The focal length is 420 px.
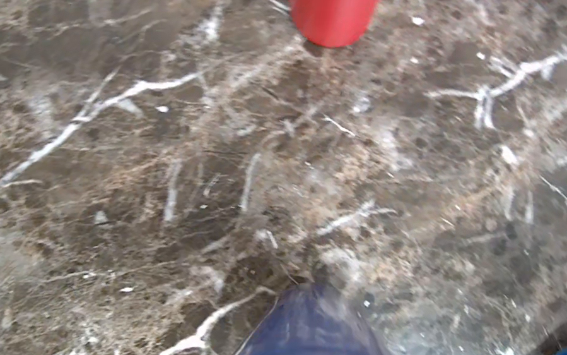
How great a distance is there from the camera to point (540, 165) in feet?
1.050

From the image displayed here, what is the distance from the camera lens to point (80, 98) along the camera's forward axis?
316mm

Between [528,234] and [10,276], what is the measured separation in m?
0.370

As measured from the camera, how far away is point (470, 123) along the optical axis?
32.4cm

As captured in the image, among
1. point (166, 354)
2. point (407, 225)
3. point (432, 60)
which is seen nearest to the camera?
point (166, 354)

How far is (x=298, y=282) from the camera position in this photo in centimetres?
29.7

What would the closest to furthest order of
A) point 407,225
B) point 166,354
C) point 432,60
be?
1. point 166,354
2. point 407,225
3. point 432,60

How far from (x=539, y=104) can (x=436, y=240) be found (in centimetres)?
13.6

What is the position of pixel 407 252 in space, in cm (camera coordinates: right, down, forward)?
(9.2, 5.2, 30.4)

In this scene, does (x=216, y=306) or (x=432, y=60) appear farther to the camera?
(x=432, y=60)

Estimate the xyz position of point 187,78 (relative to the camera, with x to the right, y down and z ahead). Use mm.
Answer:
(-69, -67, 322)

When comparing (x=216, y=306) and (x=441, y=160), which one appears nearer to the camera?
(x=216, y=306)

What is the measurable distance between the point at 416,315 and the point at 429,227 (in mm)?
61

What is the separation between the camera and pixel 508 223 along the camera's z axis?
1.019 ft

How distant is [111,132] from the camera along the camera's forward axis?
312mm

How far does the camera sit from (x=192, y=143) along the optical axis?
313mm

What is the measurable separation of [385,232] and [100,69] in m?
0.235

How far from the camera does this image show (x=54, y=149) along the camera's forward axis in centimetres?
30.8

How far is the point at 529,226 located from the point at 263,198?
0.203 metres

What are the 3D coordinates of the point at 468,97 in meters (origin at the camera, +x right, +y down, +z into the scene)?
(0.146, -0.058, 0.328)

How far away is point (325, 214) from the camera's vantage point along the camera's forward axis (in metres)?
0.307

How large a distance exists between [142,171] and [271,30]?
0.138m

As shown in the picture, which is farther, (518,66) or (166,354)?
(518,66)
